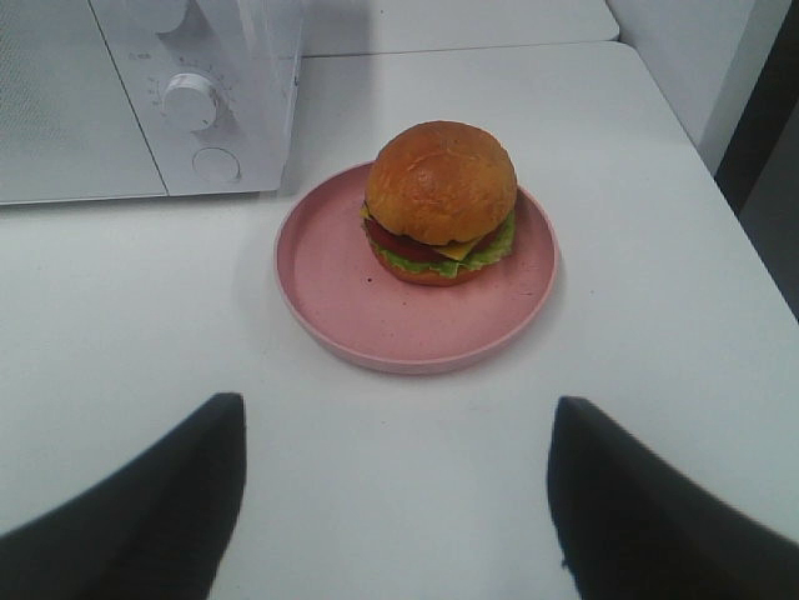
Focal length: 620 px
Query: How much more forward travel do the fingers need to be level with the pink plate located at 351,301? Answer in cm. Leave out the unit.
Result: 31.1
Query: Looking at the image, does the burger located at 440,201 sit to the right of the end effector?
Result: yes
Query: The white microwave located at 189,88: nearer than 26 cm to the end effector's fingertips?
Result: no
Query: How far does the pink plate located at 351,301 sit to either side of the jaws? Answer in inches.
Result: left 1.1
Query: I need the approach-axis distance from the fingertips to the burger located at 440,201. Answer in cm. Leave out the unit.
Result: 28.0
